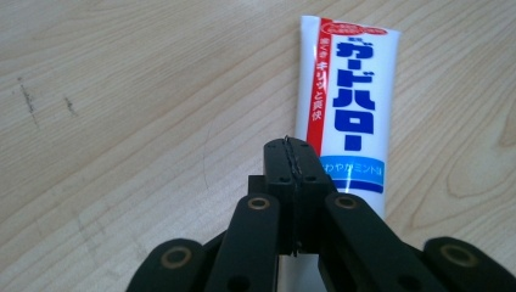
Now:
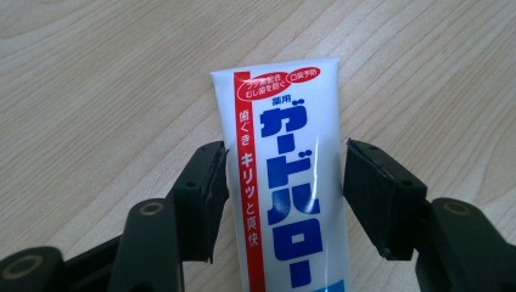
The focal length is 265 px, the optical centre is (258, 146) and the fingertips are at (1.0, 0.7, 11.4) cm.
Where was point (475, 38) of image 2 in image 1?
[490, 24]
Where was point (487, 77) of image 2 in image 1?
[502, 51]
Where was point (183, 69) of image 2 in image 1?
[255, 26]
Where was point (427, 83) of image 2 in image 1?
[453, 52]
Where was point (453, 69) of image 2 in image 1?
[473, 44]
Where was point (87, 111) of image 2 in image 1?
[174, 47]
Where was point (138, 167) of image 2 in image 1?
[210, 90]
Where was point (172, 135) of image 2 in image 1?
[241, 70]
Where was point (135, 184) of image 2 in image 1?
[207, 102]
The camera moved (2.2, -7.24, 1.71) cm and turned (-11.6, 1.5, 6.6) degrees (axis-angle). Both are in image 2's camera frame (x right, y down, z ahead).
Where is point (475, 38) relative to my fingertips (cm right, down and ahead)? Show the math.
Same point in image 1: (490, 24)
Lens distortion: small
With the camera's turn undone = (490, 24) rotated by (11.6, -1.5, -6.6) degrees = (488, -75)
Disparity in y = -75 - 38 = -113 px
Pixels from centre = -75 - 146 = -221 px
Depth = (focal length * move down - pixels from centre * move ahead) / disparity = (265 * (-7.24) - (-221) * 1.71) / (-113) = (-1918.6 - (-377.91)) / (-113) = -1540.69 / (-113) = 13.6 cm
Right of the camera: about 11.3 cm
Down from the camera: about -5.6 cm
Offset = (right, down, depth) - fingertips = (11.3, -5.6, 13.6) - (1.0, 0.7, 11.4) = (10.3, -6.3, 2.2) cm
Is that point where the fingertips would close? no
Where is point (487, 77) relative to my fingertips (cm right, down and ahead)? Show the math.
Same point in image 1: (502, 51)
Lens distortion: small
With the camera's turn undone = (502, 51) rotated by (11.6, -1.5, -6.6) degrees = (499, -43)
Disparity in y = -43 - 77 = -120 px
Pixels from centre = -43 - 146 = -189 px
Depth = (focal length * move down - pixels from centre * move ahead) / disparity = (265 * (-7.24) - (-189) * 1.71) / (-120) = (-1918.6 - (-323.19)) / (-120) = -1595.41 / (-120) = 13.3 cm
Right of the camera = (x - centre x) * depth / focal length = (487 - 258) * 13.3 / 265 = 11.5 cm
Down from the camera = (y - centre y) * depth / focal length = (77 - 146) * 13.3 / 265 = -3.5 cm
Offset = (right, down, depth) - fingertips = (11.5, -3.5, 13.3) - (1.0, 0.7, 11.4) = (10.5, -4.2, 1.9) cm
Is that point where the fingertips would close? no
